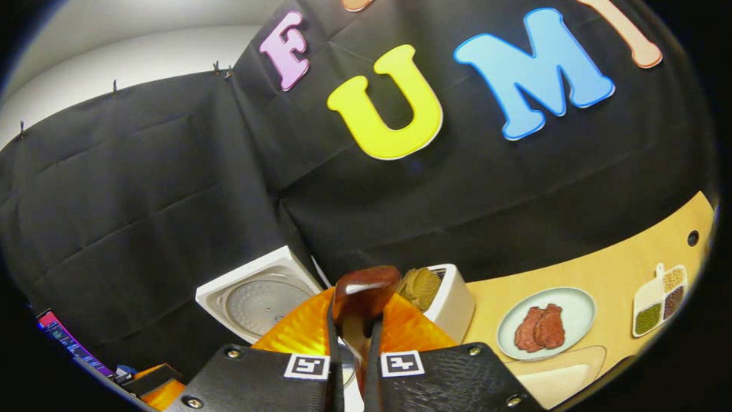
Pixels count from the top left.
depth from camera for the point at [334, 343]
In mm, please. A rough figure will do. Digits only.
80
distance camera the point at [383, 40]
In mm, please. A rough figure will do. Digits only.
529
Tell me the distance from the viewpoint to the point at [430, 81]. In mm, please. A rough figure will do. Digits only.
532
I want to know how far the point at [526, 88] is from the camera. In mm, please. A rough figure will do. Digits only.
417
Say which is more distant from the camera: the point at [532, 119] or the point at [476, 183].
point at [476, 183]
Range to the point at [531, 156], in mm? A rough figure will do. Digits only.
479
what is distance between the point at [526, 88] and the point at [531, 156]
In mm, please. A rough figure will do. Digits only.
183
